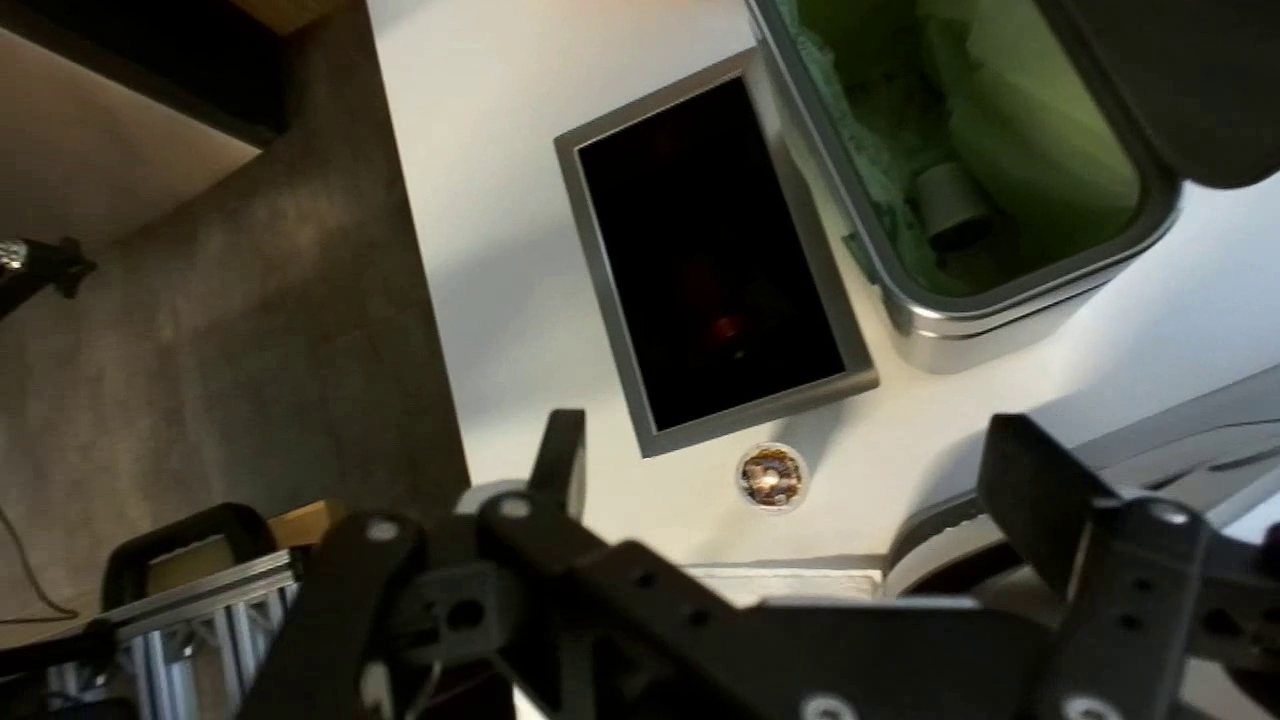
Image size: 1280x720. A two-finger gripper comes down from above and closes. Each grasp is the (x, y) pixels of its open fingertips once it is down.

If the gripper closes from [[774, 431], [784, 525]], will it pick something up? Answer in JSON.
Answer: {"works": true}

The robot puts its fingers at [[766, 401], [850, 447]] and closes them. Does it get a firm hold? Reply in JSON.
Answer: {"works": false, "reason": "misses"}

